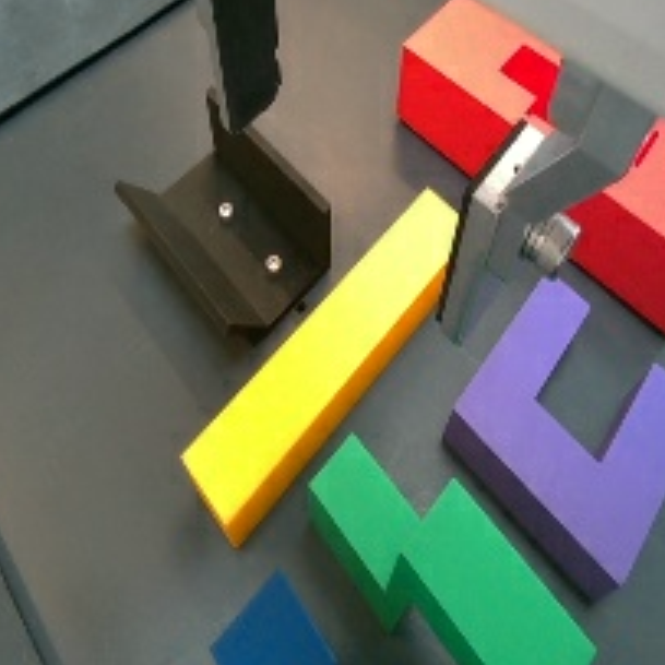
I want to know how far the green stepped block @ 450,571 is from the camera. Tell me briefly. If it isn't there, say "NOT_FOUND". The camera is 18.1 cm from the green stepped block @ 450,571.
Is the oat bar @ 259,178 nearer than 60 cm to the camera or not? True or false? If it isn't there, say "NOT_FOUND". NOT_FOUND
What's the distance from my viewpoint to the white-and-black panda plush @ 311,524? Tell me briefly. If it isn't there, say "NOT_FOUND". NOT_FOUND
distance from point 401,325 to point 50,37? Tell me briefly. Around 35.0 cm, point to point.
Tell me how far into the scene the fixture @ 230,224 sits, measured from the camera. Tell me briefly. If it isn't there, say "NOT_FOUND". Approximately 35.9 cm.
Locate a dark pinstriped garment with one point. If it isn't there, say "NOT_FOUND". NOT_FOUND
